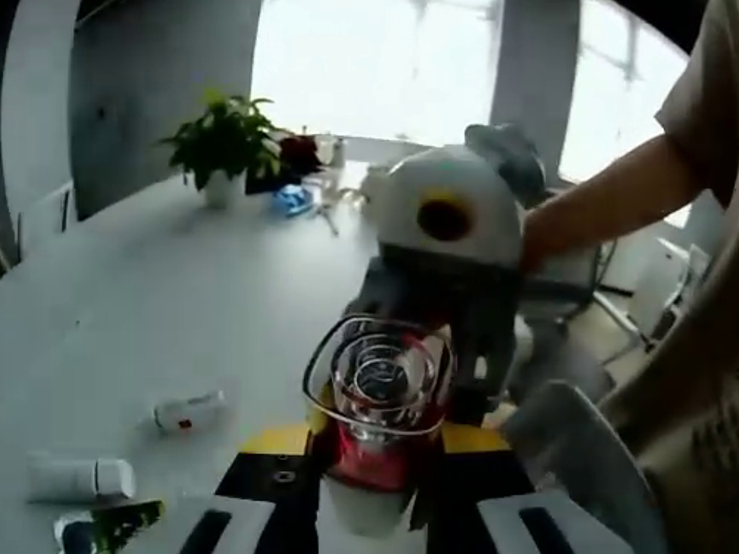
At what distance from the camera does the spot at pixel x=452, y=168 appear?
Depth: 127 mm.

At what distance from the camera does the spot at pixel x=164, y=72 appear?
Depth: 1688 mm.

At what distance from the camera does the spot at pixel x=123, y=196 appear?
Depth: 2143 mm.

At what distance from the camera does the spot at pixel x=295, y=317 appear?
Depth: 465 mm.

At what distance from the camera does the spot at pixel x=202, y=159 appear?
Depth: 752 mm.

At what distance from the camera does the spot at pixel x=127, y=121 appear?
Depth: 1821 mm.

